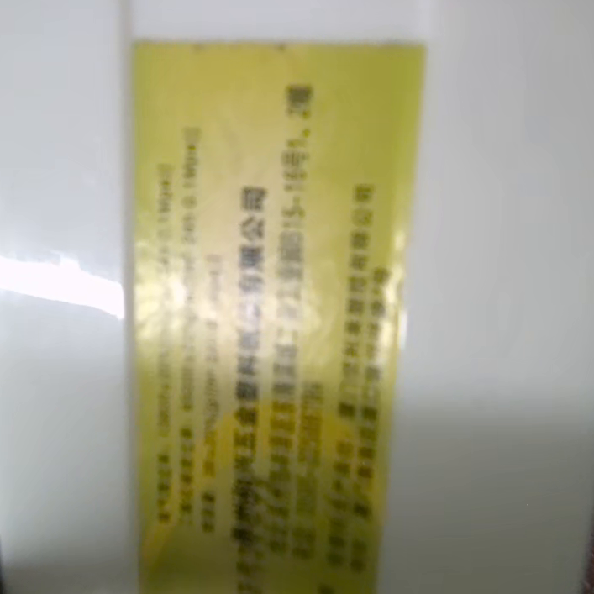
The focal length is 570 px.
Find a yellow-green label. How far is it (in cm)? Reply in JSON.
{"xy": [275, 136], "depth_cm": 5.7}
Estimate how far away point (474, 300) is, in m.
0.057
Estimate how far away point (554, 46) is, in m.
0.051
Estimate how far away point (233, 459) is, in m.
0.067
